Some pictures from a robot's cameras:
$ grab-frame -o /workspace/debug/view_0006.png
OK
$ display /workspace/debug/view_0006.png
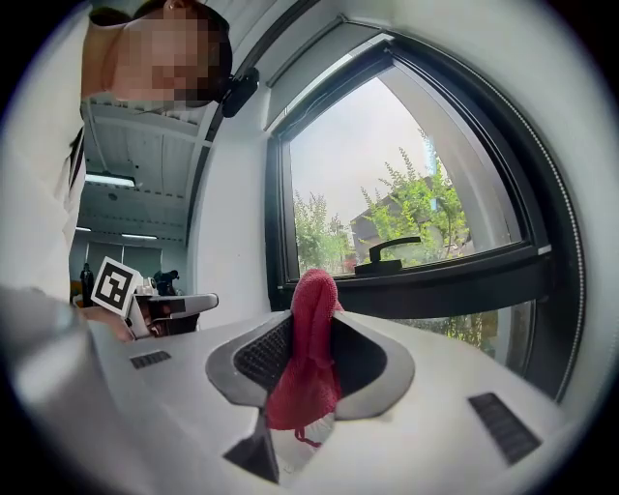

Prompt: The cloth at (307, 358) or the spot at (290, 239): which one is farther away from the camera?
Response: spot at (290, 239)

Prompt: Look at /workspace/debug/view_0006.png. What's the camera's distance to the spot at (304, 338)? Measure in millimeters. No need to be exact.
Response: 92

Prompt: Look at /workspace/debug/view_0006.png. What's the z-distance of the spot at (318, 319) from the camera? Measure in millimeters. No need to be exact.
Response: 94

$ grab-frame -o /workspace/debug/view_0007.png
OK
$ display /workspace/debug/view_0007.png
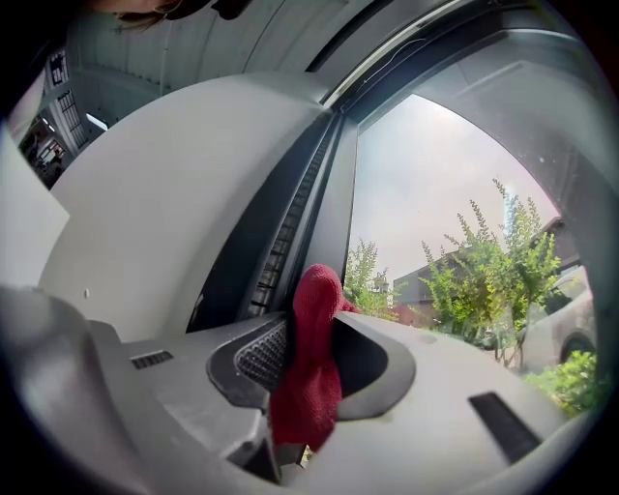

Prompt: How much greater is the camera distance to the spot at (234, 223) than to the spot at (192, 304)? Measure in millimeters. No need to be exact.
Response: 45

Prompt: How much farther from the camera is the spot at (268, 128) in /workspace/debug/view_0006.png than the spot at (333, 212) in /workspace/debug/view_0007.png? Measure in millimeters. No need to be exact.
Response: 483

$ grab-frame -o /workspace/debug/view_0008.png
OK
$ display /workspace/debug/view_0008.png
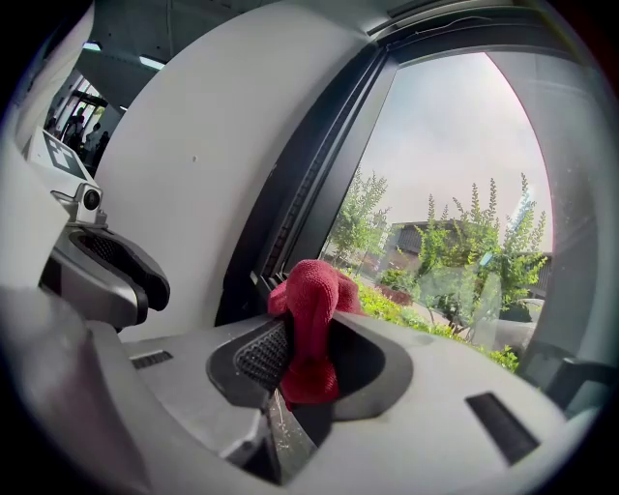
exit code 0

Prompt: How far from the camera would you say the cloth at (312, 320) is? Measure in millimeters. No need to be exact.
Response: 84

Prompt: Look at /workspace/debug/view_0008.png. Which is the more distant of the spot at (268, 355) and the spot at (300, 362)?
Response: spot at (300, 362)

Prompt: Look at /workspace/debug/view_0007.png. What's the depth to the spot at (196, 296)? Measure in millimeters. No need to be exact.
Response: 106

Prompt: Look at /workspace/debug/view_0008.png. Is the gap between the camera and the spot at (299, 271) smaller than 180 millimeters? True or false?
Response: True.

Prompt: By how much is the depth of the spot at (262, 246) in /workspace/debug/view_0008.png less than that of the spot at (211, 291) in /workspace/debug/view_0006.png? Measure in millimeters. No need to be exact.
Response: 147

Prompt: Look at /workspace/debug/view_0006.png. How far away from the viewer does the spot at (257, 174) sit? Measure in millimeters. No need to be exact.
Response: 590

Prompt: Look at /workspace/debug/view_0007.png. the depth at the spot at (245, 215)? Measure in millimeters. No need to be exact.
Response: 154

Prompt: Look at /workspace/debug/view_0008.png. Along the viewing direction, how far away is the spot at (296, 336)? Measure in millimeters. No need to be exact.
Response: 89

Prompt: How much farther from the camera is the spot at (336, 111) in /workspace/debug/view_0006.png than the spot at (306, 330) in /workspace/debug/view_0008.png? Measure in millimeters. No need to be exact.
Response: 458

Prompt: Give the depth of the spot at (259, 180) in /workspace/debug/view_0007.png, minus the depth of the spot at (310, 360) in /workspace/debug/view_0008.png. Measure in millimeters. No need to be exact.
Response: 95

